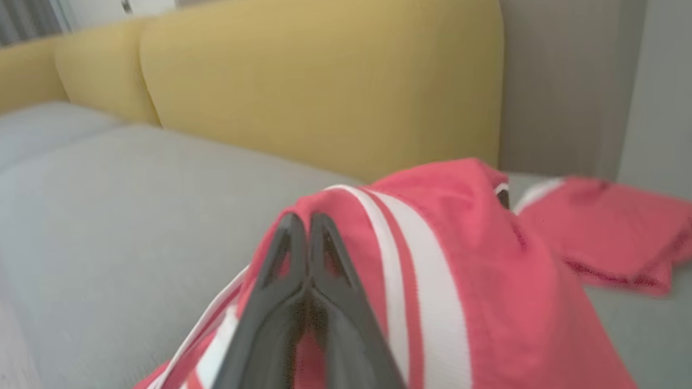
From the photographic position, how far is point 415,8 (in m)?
0.63

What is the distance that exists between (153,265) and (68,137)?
3.387 feet

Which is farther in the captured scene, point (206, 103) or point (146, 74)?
point (146, 74)

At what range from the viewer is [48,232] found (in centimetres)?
68.5

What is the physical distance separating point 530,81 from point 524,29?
0.337ft

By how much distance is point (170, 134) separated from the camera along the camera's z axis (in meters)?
1.13

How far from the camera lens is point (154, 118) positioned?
1.44 meters

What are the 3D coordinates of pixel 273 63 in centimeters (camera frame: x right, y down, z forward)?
(-15.5, -27.9, 84.6)

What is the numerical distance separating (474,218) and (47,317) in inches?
23.91

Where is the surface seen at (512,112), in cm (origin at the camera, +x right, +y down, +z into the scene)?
(34.9, -17.4, 88.4)

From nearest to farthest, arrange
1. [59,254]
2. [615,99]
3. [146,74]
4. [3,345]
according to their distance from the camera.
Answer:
[59,254], [615,99], [3,345], [146,74]

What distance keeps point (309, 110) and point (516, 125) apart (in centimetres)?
44.0

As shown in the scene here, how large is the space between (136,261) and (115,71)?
1.23 metres

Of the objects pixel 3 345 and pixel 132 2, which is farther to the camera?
pixel 132 2

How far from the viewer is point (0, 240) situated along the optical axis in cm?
74.5

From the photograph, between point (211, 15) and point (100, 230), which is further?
point (211, 15)

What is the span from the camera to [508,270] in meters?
0.12

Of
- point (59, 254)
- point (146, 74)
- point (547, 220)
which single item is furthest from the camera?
point (146, 74)

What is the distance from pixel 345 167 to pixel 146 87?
3.207 feet

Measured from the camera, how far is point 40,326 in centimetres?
50.3

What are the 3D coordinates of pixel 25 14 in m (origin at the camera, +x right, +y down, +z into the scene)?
(-2.275, -1.292, 2.590)

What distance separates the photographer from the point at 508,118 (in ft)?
2.93

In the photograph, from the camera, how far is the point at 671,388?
302 millimetres
